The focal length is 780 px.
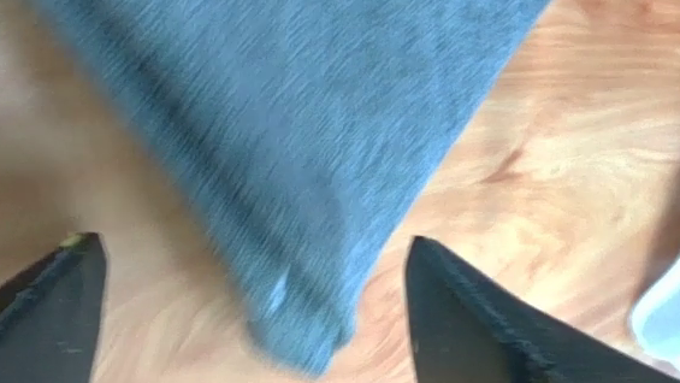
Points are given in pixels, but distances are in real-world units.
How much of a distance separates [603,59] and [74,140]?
230 mm

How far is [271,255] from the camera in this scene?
0.599 feet

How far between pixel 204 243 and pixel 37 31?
63 millimetres

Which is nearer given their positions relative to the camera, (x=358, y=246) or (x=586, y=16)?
(x=358, y=246)

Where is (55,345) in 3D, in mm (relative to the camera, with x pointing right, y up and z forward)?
(-43, -23, 114)

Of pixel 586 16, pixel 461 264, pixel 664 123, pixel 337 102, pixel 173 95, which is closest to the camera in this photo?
pixel 461 264

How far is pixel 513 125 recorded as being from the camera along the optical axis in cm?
27.0

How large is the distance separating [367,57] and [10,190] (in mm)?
95

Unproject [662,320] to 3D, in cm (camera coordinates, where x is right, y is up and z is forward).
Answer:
(15.7, -6.3, 40.5)

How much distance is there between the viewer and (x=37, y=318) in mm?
104

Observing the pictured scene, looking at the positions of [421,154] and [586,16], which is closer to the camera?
[421,154]

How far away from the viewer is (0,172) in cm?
13.5

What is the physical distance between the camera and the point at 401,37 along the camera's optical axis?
20.3 centimetres

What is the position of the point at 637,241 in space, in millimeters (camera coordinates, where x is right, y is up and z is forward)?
(138, -23, 385)

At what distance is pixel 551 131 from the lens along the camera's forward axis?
0.293 metres

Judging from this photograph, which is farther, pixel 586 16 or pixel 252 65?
pixel 586 16

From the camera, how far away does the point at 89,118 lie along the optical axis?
14.6cm

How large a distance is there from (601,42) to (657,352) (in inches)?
6.94

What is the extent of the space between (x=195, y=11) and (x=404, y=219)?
10.6 cm

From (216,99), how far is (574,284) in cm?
22.7

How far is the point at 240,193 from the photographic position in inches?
6.80

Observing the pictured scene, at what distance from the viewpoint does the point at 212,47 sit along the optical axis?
0.157 metres

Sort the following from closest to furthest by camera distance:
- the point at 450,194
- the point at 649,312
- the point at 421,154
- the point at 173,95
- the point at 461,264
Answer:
1. the point at 461,264
2. the point at 173,95
3. the point at 421,154
4. the point at 450,194
5. the point at 649,312
